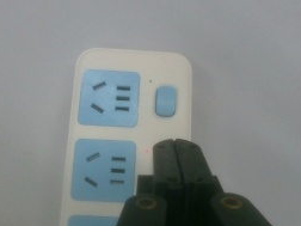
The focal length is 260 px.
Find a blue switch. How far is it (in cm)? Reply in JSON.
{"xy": [165, 100], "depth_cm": 15.4}
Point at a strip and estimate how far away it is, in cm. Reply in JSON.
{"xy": [129, 130], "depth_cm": 15.0}
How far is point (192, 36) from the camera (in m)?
0.195
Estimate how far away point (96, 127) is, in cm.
14.9
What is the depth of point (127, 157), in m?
0.147
